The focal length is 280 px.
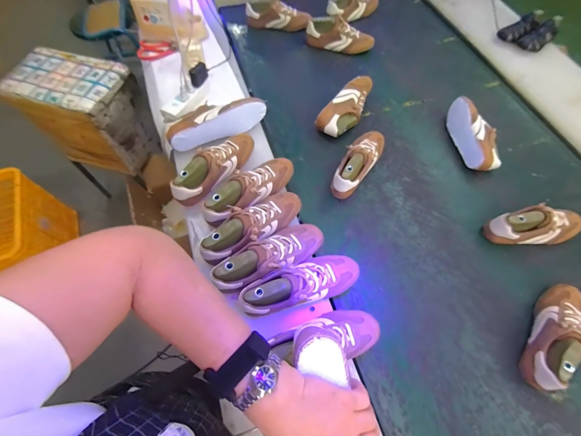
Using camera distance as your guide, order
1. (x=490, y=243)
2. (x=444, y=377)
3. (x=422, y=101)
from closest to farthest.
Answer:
(x=444, y=377) → (x=490, y=243) → (x=422, y=101)

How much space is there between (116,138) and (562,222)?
140.6cm

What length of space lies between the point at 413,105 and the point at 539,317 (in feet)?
2.16

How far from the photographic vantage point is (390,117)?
0.86 meters

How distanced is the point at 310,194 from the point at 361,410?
52.6cm

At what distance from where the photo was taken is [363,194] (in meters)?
0.73

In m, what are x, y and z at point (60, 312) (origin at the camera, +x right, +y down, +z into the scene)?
(-0.164, 0.067, 0.198)

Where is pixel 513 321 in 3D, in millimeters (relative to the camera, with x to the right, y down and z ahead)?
(476, 220, 591)

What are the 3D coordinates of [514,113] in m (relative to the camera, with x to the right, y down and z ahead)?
(0.725, -0.337, 0.899)

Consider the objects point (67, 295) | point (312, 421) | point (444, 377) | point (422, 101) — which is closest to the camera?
point (67, 295)

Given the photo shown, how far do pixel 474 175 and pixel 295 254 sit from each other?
59.1 centimetres

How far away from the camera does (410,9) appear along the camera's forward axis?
115.6 cm

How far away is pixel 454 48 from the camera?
105.7 cm

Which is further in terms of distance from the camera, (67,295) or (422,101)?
(422,101)

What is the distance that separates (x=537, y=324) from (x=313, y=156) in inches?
25.27

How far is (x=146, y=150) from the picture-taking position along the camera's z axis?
1.24 m

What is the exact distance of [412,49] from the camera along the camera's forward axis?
103.6cm

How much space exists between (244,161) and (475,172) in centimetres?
64.2

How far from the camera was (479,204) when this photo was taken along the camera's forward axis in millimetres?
739

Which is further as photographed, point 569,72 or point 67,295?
point 569,72

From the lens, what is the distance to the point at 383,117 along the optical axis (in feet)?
2.84

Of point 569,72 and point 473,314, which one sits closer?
point 473,314

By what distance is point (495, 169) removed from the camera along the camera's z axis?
0.78 metres
